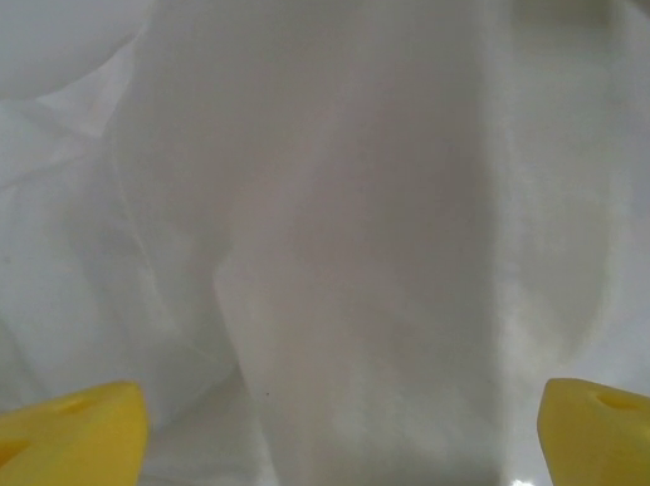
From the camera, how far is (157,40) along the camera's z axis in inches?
13.64

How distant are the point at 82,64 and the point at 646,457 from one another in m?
0.366

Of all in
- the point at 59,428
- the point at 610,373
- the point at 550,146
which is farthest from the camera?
the point at 550,146

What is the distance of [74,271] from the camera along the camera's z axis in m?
0.264

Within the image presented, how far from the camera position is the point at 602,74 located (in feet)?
1.469

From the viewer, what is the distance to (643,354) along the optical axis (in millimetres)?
324

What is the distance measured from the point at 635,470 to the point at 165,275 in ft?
0.808

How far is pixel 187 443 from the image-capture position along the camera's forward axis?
242 millimetres

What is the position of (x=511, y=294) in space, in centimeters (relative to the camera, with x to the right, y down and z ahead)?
(12.2, 3.4, 32.2)

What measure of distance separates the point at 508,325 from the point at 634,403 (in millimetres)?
243

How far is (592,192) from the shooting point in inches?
14.85

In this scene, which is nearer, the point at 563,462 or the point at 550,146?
the point at 563,462

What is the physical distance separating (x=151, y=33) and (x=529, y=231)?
306 mm

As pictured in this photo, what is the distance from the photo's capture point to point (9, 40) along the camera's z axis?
1.067 feet

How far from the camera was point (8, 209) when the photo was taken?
266mm

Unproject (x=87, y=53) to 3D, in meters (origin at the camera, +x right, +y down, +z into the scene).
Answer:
(-0.163, -0.130, 0.334)

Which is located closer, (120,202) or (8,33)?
(120,202)

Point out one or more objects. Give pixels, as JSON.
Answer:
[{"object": "t-shirt", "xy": [360, 235]}]
